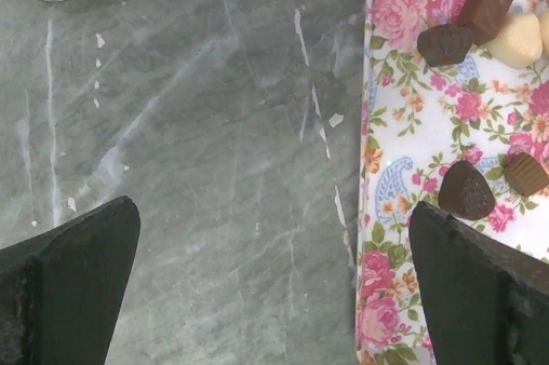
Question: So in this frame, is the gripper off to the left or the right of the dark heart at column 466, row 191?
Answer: left

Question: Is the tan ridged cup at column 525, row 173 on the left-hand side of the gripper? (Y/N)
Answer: N

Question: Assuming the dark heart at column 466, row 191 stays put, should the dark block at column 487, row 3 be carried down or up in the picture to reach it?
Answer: down

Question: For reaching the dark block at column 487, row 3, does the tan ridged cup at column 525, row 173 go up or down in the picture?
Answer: up

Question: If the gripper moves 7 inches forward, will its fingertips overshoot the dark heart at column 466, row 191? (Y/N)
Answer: Y

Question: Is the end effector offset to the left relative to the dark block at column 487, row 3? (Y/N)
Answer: Y

